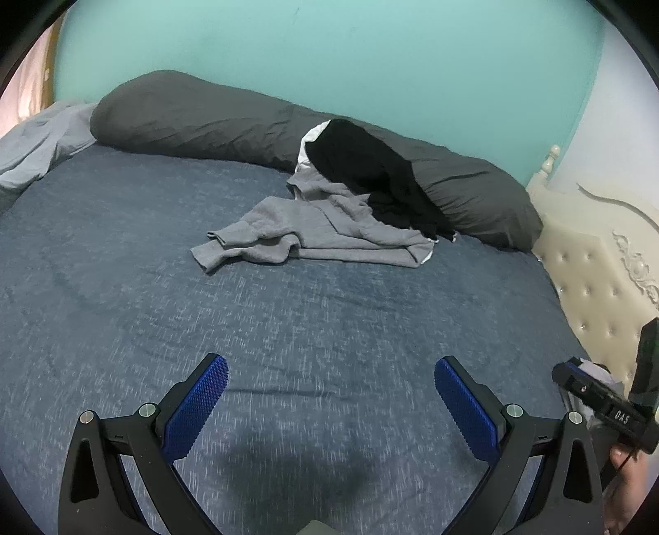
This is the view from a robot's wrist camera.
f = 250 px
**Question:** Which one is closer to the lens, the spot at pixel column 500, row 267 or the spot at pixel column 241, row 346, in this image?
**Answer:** The spot at pixel column 241, row 346

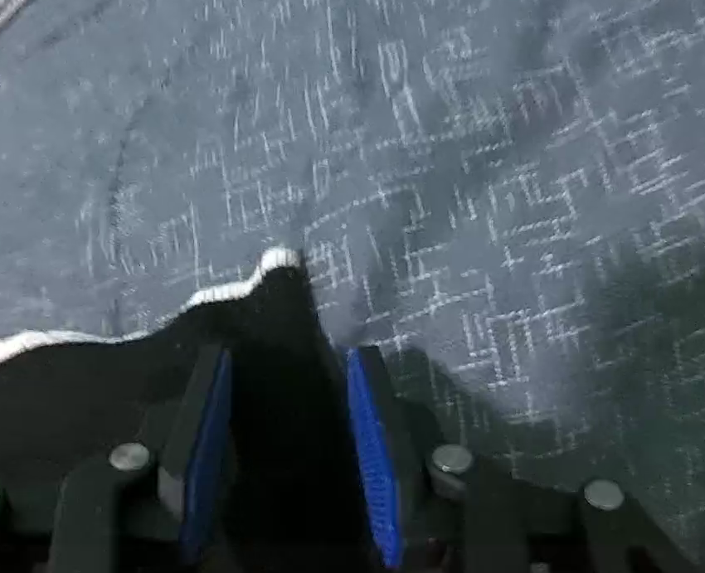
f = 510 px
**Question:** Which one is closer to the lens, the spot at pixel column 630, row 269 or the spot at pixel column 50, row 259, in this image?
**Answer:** The spot at pixel column 630, row 269

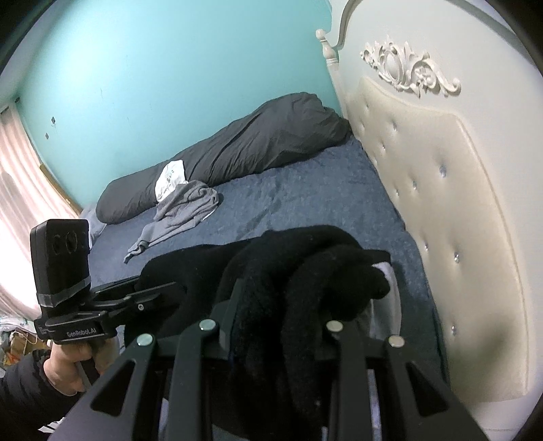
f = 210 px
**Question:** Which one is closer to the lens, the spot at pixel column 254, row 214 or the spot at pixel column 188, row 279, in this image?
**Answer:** The spot at pixel column 188, row 279

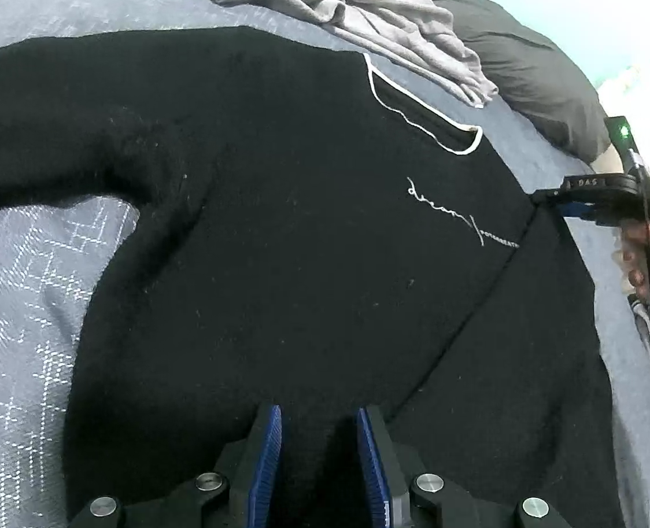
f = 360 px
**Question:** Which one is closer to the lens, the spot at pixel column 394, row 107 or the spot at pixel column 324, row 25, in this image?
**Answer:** The spot at pixel column 394, row 107

